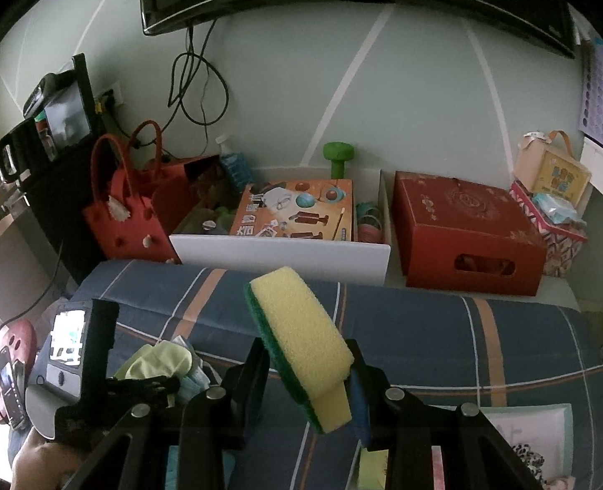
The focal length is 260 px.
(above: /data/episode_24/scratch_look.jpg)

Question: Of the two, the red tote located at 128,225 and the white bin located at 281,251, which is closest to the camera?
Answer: Looks like the white bin.

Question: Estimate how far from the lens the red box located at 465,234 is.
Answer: Approximately 39.0 cm.

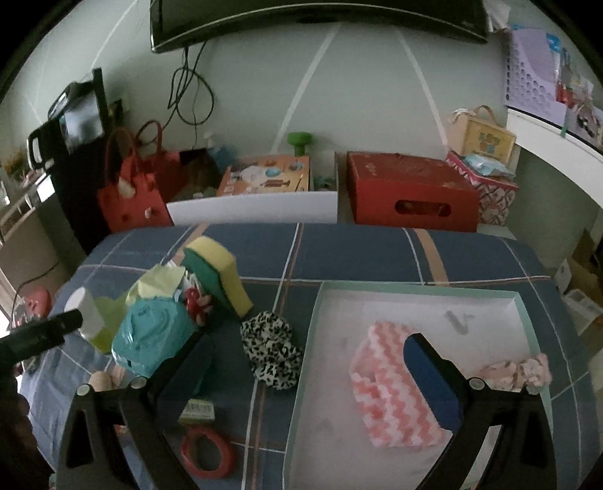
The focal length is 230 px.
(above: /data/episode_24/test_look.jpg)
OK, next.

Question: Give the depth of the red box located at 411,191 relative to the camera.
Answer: 46.8 cm.

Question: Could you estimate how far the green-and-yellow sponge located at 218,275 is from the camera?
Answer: Its depth is about 21.9 cm.

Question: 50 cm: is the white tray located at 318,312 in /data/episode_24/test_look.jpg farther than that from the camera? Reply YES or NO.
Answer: NO

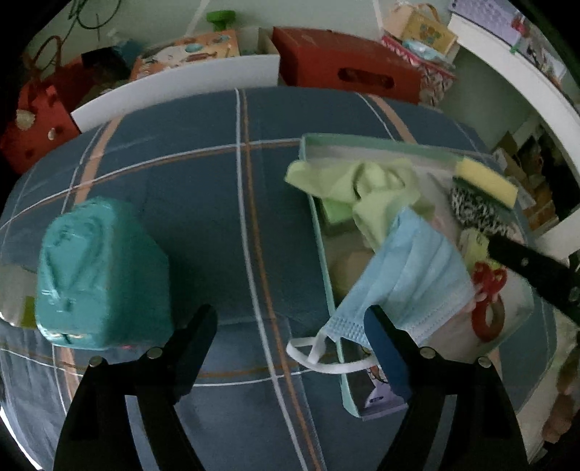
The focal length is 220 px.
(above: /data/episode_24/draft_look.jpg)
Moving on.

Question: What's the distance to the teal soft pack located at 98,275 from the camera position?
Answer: About 7.4 cm from the camera.

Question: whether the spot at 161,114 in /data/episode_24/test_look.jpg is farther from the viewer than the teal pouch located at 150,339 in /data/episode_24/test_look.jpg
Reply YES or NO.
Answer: YES

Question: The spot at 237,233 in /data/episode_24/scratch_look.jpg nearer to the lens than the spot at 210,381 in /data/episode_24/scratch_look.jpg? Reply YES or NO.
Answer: NO

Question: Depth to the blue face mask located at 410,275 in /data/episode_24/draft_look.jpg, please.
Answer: Around 11.5 cm.

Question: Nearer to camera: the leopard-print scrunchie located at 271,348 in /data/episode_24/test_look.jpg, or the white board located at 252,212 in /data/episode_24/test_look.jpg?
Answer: The leopard-print scrunchie.

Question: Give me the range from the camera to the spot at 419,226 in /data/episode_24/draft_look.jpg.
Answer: Depth: 12.0 cm.

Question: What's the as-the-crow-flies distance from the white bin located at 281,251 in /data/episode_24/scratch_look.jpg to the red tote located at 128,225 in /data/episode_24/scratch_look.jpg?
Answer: Somewhere around 37.8 cm.

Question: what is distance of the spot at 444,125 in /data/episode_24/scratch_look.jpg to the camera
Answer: Maybe 50.0 cm.

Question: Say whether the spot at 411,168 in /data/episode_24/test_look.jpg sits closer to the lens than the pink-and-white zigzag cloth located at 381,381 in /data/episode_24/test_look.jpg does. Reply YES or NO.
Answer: NO

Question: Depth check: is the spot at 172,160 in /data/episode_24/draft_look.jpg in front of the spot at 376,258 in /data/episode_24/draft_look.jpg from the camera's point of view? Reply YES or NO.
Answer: NO

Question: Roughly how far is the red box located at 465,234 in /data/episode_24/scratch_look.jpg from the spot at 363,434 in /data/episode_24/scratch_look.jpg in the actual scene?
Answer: 43.3 cm

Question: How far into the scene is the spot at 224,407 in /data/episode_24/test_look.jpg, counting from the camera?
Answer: Roughly 19.7 cm from the viewpoint.

